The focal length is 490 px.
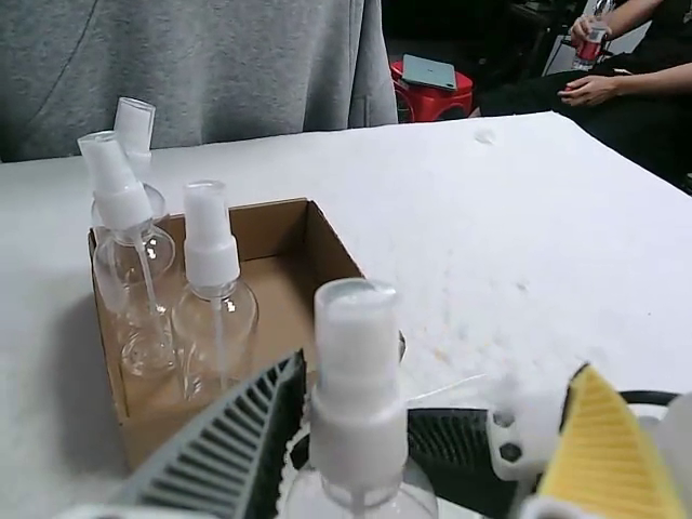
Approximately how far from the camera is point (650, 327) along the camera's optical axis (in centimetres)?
46.2

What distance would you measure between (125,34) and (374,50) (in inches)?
12.04

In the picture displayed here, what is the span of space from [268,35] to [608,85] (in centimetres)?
121.3

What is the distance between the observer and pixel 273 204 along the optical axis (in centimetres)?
43.0

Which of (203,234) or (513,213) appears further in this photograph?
(513,213)

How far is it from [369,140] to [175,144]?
9.88 inches

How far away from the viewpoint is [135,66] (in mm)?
499

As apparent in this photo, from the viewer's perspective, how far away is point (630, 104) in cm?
139.4

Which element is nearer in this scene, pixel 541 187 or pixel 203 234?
pixel 203 234

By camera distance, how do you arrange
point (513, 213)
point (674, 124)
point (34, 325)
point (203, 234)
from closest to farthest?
1. point (203, 234)
2. point (34, 325)
3. point (513, 213)
4. point (674, 124)

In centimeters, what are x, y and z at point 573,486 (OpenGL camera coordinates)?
(3.7, -3.7, -8.1)

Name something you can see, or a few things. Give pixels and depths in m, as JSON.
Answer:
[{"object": "cardboard box", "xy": [325, 243], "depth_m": 0.423}]

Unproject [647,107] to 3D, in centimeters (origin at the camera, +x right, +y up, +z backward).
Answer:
(84.0, 43.0, -137.7)

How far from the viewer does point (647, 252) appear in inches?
21.75

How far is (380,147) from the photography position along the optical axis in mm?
655

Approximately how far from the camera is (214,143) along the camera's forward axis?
62.0 cm

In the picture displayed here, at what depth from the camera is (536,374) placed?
1.311ft

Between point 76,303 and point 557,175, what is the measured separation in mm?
588
